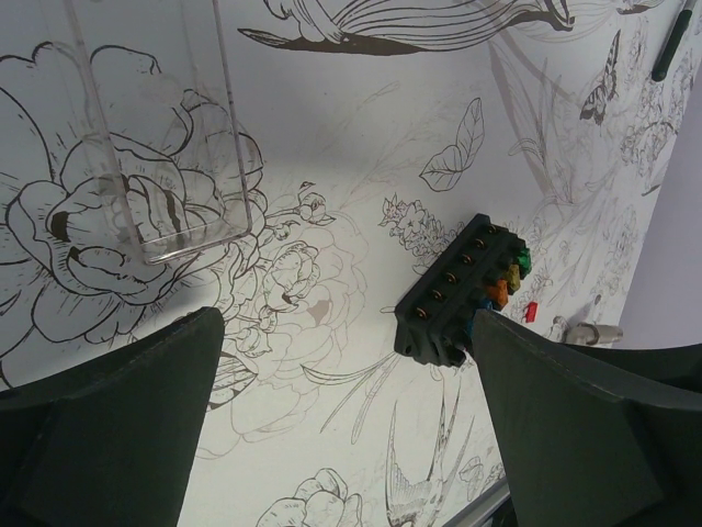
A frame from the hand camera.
**what depth is the surface at (528,397) at
In cm, please. Format: JSON**
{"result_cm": 10.4}

**need distance the surface at (162,187) to the surface at (61,55)
In cm, please. Format: JSON**
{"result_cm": 4.3}

**the surface at (162,187) or the surface at (445,414) nearer to camera
Format: JSON**
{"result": "surface at (162,187)"}

**Given the surface at (61,55) and the surface at (681,107), return the one closer to the camera. Format: JSON**
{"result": "surface at (61,55)"}

**how far away is the surface at (301,226) from the camera in this shot
In cm, please. Format: JSON**
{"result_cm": 18.4}

